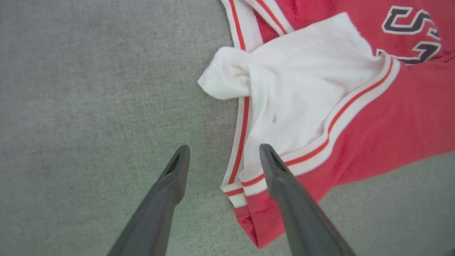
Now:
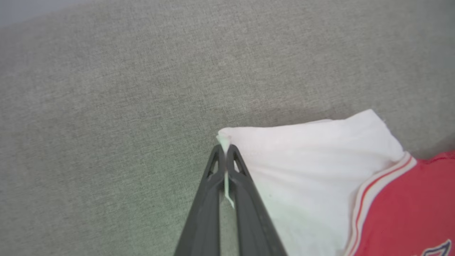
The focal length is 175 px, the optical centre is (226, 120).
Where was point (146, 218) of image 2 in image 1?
[160, 28]
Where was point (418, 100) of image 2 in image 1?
out of view
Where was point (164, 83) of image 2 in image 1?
out of view
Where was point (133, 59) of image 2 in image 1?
out of view
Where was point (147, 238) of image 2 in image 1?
[158, 48]
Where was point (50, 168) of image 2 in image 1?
out of view
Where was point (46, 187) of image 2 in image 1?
out of view
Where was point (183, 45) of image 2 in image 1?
out of view
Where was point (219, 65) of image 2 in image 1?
out of view
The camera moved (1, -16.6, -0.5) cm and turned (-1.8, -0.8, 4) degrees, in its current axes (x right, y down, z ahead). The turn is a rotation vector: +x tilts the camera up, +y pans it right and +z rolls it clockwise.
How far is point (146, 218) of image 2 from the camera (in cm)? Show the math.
In image 1: (160, 28)
Lens distortion: small
Without the rotation = (160, 28) rotated by (1.8, 0.8, -4) degrees = (155, 26)
Disparity in y = 26 - 218 = -192 px
Pixels from centre = 26 - 120 = -94 px
Depth = (focal length · move down - pixels from centre · move ahead) / disparity = (175 · (-16.6) - (-94) · (-0.5)) / (-192) = (-2905 - 47) / (-192) = -2952 / (-192) = 15.4 cm
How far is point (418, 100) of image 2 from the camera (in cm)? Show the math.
In image 1: out of view, so can't triangulate
Estimated depth ≈ 18.5 cm
